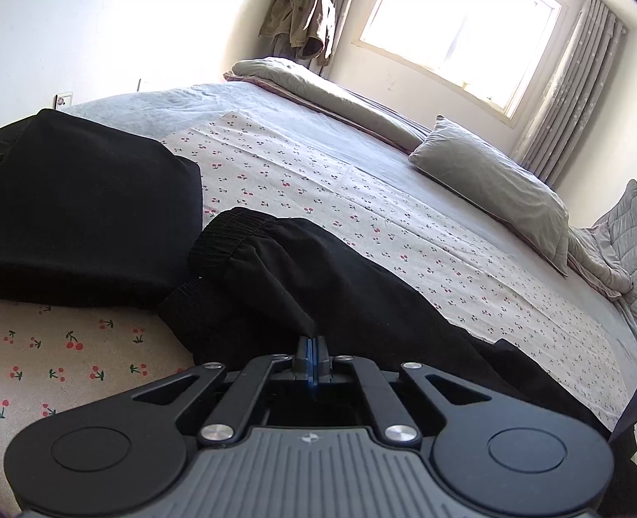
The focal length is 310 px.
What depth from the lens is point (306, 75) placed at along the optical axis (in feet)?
3.88

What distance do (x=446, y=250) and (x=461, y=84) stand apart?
7.525ft

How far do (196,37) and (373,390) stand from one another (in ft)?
6.39

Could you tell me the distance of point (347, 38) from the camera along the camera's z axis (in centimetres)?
204.4

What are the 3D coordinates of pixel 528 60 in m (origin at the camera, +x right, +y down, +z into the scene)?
(1.753, -1.667, 1.731)

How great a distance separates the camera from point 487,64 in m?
1.90

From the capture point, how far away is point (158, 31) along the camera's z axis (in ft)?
3.43

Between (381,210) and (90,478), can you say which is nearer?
(90,478)

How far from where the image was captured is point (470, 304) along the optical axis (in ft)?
1.36

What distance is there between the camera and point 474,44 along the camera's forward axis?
1.85 metres

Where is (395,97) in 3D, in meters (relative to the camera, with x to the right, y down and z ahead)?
(0.628, -1.300, 2.214)

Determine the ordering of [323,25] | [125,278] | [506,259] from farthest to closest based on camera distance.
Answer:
[323,25] > [506,259] > [125,278]

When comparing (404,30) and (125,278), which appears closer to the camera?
(125,278)

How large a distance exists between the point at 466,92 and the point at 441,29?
58.4cm

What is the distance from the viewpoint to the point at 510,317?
434mm

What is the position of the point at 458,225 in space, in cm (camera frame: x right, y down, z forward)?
(32.5, -8.0, 66.6)

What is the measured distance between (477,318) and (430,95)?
91.95 inches

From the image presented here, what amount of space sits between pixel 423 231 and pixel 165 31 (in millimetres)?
1536

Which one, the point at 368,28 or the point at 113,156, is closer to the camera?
the point at 113,156

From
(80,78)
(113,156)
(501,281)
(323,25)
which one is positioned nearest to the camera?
(113,156)

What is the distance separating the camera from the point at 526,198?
84.9cm

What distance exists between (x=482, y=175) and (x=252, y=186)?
782mm

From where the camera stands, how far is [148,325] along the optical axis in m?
0.21
